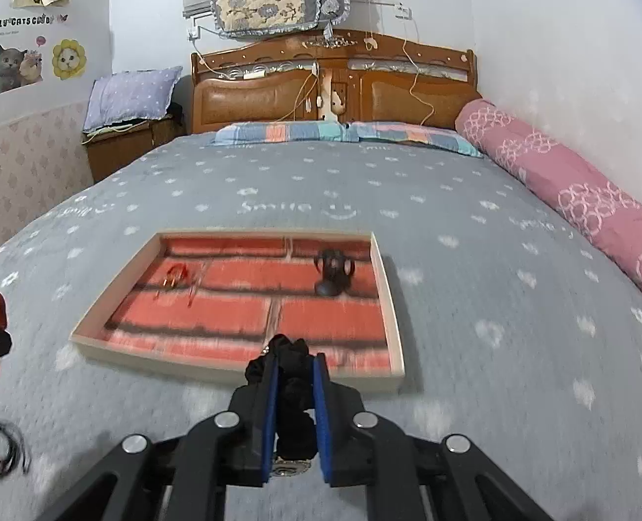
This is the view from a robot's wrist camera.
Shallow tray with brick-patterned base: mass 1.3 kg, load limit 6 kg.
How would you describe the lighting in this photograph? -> Bright and fairly even
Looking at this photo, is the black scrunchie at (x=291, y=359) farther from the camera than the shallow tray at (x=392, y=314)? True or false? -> false
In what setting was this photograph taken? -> The photograph was taken in a bedroom, above a bed with a grey patterned cover.
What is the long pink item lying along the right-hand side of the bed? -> A pink patterned pillow or bolster
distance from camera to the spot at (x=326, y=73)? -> 154.4cm
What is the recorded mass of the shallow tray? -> 1.3 kg
